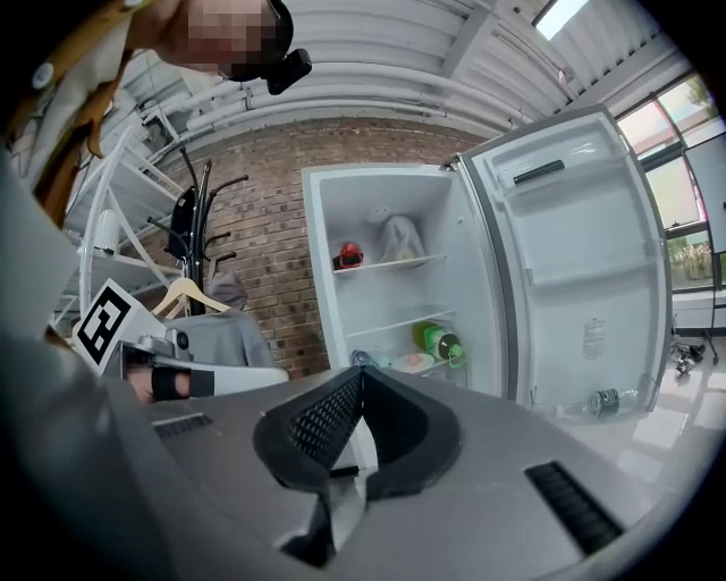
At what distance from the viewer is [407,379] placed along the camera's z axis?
84 mm

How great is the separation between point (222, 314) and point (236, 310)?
4.3 cm

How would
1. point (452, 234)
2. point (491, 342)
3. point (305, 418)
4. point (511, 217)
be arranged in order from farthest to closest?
1. point (452, 234)
2. point (491, 342)
3. point (511, 217)
4. point (305, 418)

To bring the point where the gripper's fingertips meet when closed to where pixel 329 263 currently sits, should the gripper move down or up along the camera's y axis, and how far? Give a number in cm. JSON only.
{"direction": "up", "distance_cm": 10.5}

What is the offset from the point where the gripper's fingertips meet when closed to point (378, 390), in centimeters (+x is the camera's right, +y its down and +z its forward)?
(1.5, 0.4, -2.1)

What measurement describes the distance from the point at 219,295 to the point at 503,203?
830 millimetres

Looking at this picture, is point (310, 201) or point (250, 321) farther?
point (250, 321)

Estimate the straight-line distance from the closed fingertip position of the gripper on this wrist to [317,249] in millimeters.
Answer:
320

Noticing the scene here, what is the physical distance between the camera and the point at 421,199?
56.7 centimetres

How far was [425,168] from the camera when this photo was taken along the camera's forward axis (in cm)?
44.4

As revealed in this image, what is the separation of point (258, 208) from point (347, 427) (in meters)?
1.184

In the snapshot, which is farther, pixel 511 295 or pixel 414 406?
pixel 511 295

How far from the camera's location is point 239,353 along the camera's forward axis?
41.2 centimetres

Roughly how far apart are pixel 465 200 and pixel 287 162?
3.706ft

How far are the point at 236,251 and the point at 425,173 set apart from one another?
1034 mm

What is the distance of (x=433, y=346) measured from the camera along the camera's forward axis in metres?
0.573

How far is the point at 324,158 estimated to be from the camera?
100.0cm

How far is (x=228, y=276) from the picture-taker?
47.3 centimetres

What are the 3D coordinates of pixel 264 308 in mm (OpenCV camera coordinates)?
(-543, 119, 865)

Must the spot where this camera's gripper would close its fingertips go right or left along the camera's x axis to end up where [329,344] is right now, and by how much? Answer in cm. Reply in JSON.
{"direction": "left", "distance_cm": 6.9}

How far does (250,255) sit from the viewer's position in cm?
87.7

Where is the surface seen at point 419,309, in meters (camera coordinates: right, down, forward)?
(0.285, 0.117, 0.857)

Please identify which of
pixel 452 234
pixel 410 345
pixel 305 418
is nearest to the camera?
pixel 305 418

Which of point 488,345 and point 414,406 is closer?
point 414,406

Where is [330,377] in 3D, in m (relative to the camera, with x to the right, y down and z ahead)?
(-0.019, 0.052, 0.091)

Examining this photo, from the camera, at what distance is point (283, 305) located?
0.882 meters

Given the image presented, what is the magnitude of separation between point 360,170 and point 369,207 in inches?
6.76
